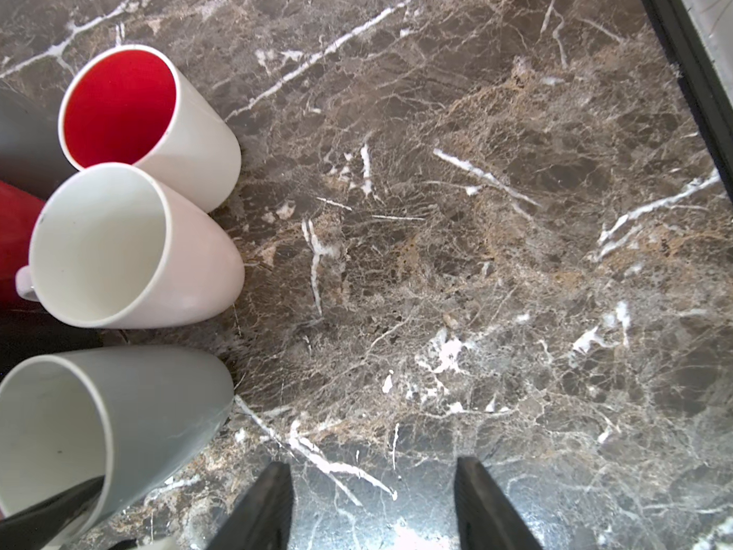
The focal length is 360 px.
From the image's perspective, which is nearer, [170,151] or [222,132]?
[170,151]

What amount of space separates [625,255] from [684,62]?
0.156 meters

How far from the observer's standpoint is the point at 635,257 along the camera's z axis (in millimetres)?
234

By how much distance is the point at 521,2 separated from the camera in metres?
0.279

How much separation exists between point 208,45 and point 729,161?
42.6cm

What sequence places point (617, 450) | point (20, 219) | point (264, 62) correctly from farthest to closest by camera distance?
1. point (264, 62)
2. point (20, 219)
3. point (617, 450)

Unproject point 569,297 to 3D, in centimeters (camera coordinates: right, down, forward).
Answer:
(13.8, 1.4, 23.7)

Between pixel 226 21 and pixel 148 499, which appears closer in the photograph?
pixel 148 499

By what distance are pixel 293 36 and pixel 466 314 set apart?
0.867 feet

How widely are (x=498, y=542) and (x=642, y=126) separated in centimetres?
29.0

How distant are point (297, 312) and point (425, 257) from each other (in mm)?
102

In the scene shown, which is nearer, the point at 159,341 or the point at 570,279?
the point at 570,279

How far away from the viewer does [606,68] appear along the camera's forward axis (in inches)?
10.18

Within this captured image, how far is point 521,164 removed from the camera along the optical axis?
0.258 meters

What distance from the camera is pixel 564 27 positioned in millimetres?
269

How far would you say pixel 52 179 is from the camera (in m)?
0.299

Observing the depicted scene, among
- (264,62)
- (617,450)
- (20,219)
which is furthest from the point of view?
(264,62)

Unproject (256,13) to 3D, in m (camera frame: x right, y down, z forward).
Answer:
(-0.098, -0.219, 0.320)

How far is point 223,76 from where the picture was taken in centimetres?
31.4

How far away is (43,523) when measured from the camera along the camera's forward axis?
14.4 cm

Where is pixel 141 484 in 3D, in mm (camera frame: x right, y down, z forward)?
(-112, 98, 179)

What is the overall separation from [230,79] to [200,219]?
165 mm

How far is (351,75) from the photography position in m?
0.293
